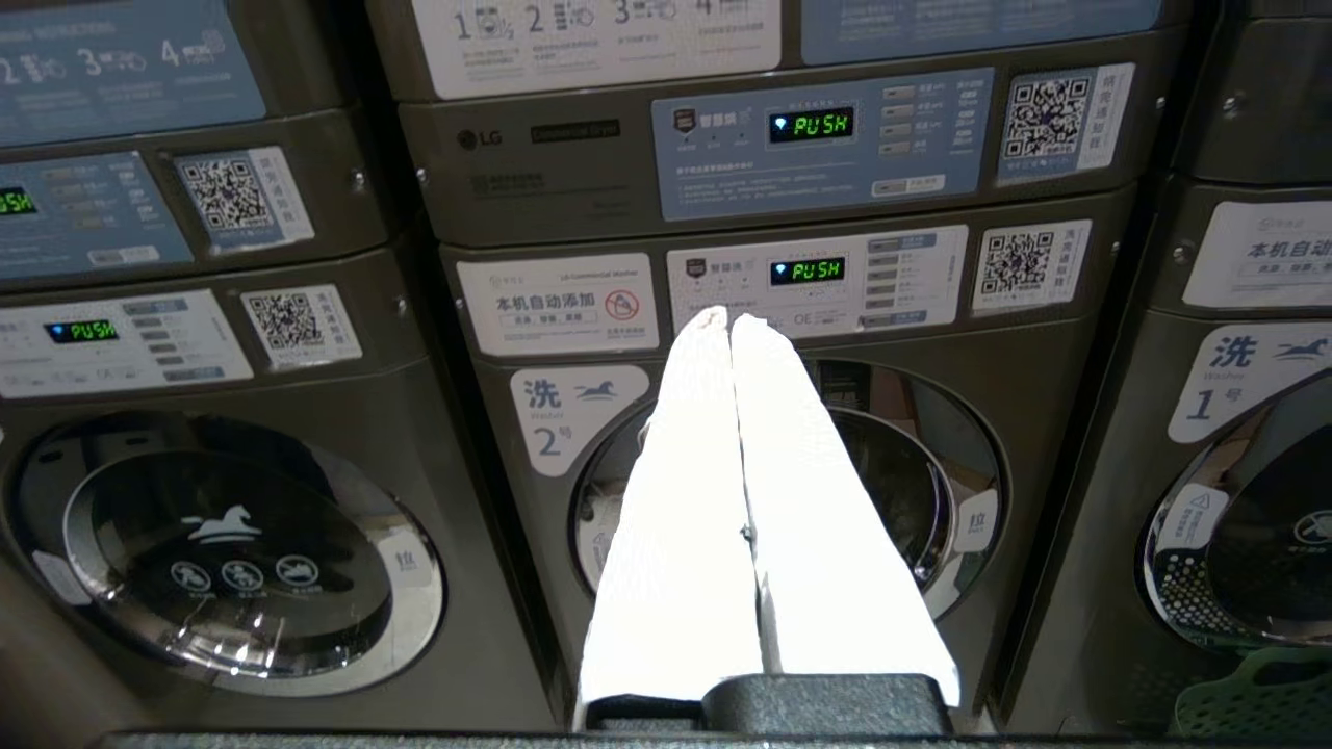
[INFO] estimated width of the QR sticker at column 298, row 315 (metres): 0.09
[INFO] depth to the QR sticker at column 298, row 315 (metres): 0.69
